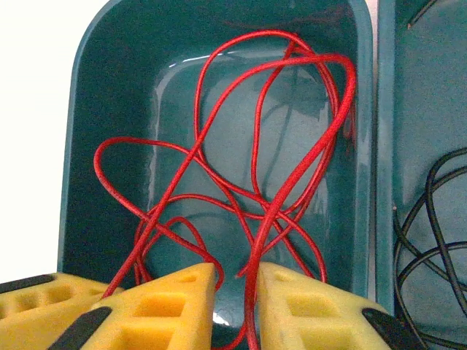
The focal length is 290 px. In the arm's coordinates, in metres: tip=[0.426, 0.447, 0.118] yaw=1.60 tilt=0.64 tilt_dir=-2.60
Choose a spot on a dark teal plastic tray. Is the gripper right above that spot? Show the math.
Dark teal plastic tray: at (143, 50)
Going straight down, the gripper lands at: (285, 240)
Error right in the picture ≈ -0.091 m
Error up in the picture ≈ 0.126 m
Picture right, in the arm's axes = (cos(yaw), sin(yaw)) = (cos(1.60), sin(1.60)) = (-0.029, 1.000)
Picture up, in the arm's axes = (-sin(yaw), cos(yaw)) = (-1.000, -0.029)
Move = error right * picture right + error up * picture up = -0.091 * (-0.029, 1.000) + 0.126 * (-1.000, -0.029) = (-0.123, -0.095) m
Goal = tip + move = (0.426, 0.447) + (-0.123, -0.095) = (0.303, 0.352) m
Length of the move = sqrt((-0.123)^2 + (-0.095)^2) = 0.155 m
Lined up (within 0.02 m)? 0.155 >= 0.02, so no
